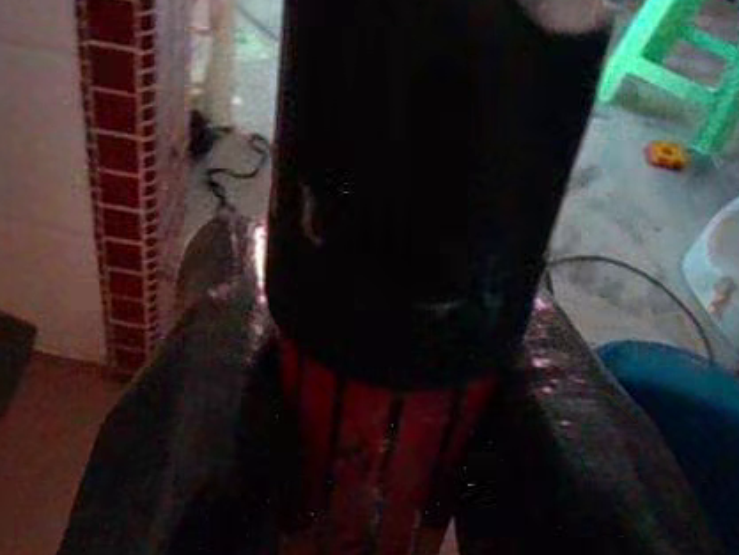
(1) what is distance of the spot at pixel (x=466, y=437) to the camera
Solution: About 2.8 inches
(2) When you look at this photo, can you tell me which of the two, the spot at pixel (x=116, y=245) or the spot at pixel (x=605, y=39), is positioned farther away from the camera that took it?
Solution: The spot at pixel (x=116, y=245)
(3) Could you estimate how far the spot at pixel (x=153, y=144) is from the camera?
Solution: About 27.6 inches
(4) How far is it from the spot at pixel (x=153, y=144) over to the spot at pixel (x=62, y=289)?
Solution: About 11.4 inches
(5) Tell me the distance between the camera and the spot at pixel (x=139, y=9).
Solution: About 23.3 inches
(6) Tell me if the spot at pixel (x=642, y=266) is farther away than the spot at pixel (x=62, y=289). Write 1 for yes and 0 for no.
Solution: 1
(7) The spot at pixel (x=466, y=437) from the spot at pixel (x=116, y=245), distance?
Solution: About 31.1 inches
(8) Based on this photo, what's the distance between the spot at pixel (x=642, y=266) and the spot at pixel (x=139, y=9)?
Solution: About 40.4 inches
